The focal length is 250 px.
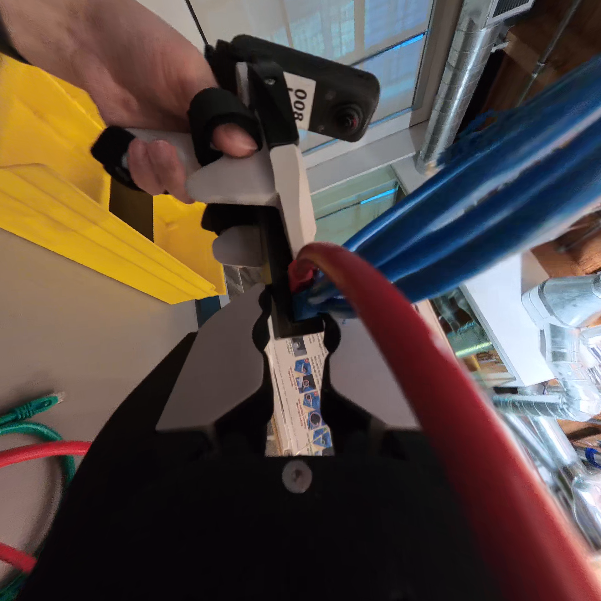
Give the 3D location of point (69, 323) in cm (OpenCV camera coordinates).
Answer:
(-25.0, 2.5, 27.3)

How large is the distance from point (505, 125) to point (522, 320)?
3180 mm

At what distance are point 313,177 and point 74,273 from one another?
350.0 cm

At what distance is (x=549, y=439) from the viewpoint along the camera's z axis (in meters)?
2.58

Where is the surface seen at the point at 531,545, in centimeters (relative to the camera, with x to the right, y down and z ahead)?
(3.2, 3.4, 3.5)

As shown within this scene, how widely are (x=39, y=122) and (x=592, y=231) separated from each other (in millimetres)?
3557

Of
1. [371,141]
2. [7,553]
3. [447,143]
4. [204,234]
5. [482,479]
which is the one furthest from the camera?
[371,141]

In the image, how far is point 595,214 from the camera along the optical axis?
216.8 cm

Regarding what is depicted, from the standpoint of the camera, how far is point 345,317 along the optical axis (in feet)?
0.31

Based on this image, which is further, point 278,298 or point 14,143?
point 14,143

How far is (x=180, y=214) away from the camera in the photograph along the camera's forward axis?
507mm

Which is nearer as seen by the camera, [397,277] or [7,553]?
[397,277]

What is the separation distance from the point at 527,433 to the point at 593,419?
0.56 m

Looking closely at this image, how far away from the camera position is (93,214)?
9.46 inches

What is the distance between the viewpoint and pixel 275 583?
3.8cm

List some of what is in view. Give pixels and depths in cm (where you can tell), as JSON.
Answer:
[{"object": "blue plug", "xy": [312, 305], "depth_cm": 11.7}, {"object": "red plug", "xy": [302, 273]}]

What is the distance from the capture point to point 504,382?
2.46 metres

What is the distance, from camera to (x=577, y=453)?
8.913 ft
